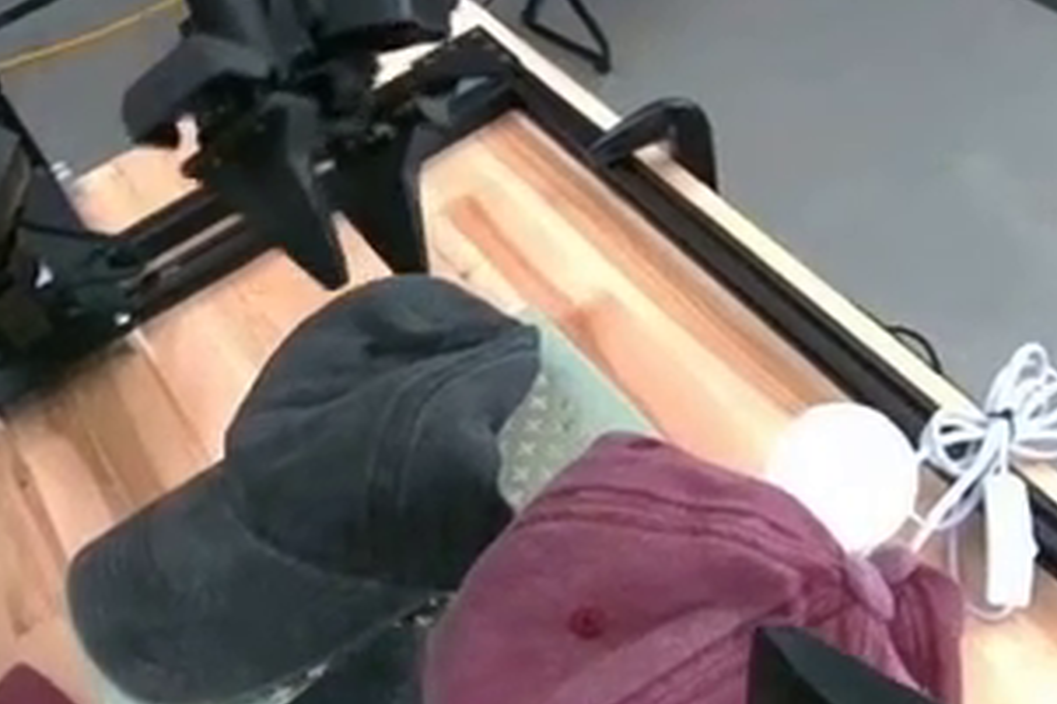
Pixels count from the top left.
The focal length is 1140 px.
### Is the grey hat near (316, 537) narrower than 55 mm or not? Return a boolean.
False

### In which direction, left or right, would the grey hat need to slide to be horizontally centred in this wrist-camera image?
Right

